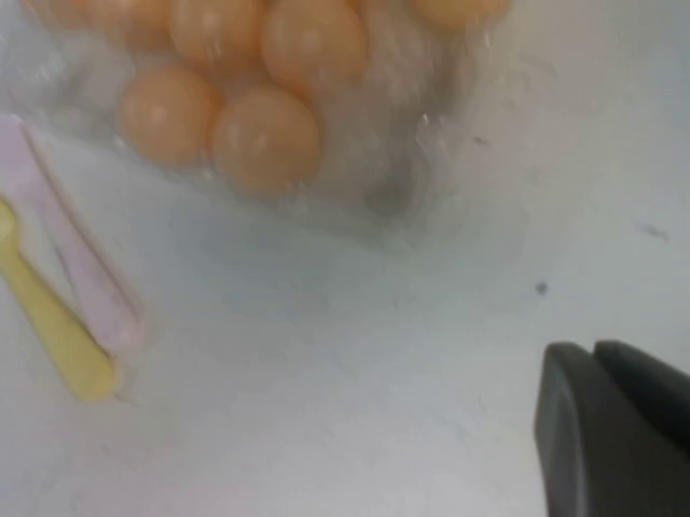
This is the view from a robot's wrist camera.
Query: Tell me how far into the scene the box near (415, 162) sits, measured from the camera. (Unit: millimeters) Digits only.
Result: 289
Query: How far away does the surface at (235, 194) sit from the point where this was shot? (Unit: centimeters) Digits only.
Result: 30.8
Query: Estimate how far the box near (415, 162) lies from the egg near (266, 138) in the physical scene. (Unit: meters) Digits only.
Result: 0.072
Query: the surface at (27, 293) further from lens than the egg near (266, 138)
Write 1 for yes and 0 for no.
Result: 1
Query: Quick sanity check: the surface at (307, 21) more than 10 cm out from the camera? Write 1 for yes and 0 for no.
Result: 1
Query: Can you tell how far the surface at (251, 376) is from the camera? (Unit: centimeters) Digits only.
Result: 28.3
